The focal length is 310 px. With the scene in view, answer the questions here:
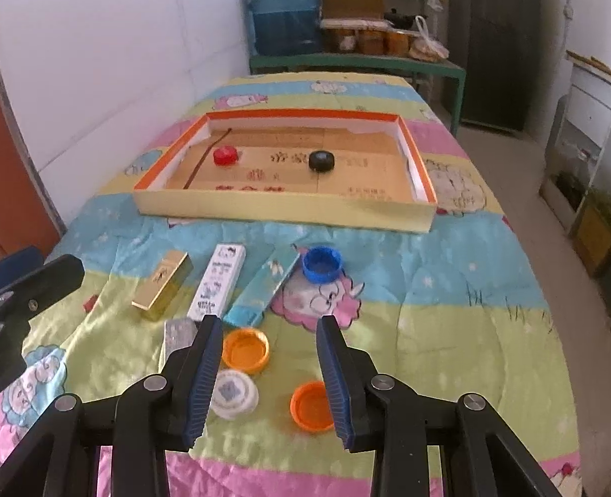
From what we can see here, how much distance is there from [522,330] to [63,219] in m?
0.488

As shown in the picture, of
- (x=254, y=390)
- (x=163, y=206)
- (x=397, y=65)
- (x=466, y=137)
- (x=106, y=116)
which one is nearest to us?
(x=254, y=390)

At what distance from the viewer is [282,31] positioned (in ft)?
3.058

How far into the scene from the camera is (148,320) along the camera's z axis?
208 mm

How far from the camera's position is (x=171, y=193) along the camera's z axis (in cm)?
27.3

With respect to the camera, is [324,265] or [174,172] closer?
[324,265]

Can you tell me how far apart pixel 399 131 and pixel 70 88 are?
447 mm

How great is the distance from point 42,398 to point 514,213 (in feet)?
5.049

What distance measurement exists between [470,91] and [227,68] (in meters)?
1.694

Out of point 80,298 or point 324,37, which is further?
point 324,37

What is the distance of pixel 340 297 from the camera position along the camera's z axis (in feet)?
0.734

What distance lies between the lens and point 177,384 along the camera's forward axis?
0.075m

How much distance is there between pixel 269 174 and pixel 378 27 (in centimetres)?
97.4

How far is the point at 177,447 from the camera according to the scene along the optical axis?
0.200 ft

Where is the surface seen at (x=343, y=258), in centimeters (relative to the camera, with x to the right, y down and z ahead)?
(3.1, 0.8, 25.1)

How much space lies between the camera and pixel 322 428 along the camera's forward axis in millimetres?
149

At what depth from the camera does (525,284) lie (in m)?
0.226

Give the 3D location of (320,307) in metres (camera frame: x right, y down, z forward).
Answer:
(0.011, 0.042, 0.218)

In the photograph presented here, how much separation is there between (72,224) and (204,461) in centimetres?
31.3

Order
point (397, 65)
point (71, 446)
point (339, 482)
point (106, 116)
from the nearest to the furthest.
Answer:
point (71, 446), point (339, 482), point (106, 116), point (397, 65)

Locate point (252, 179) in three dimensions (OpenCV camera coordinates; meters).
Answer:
(-0.058, -0.076, 0.334)

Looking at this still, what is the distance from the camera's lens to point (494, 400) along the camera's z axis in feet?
0.521

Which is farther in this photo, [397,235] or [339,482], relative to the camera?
[397,235]
